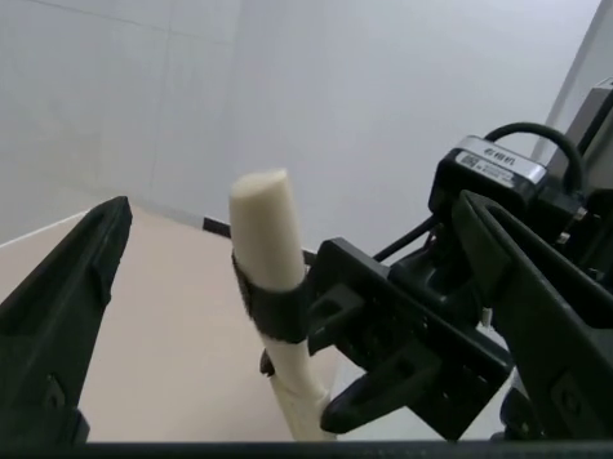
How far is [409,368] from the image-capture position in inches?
8.10

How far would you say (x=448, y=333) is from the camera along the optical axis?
0.696ft

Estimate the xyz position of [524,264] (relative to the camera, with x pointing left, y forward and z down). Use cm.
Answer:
(-4.9, 10.0, 0.8)

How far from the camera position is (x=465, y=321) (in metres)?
0.219

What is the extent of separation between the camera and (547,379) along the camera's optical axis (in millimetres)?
93

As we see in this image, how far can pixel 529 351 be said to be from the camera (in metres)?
0.099

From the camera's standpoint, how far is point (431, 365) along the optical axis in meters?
0.208

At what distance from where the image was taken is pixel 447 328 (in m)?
0.213

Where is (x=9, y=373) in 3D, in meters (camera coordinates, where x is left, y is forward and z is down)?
(0.049, 0.065, 0.024)

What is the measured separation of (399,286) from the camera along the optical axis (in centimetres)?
22.8

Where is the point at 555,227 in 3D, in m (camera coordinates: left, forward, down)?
(-0.119, 0.216, -0.001)

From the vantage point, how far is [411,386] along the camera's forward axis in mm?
201

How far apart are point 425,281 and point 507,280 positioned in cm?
12.2

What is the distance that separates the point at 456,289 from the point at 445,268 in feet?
0.040
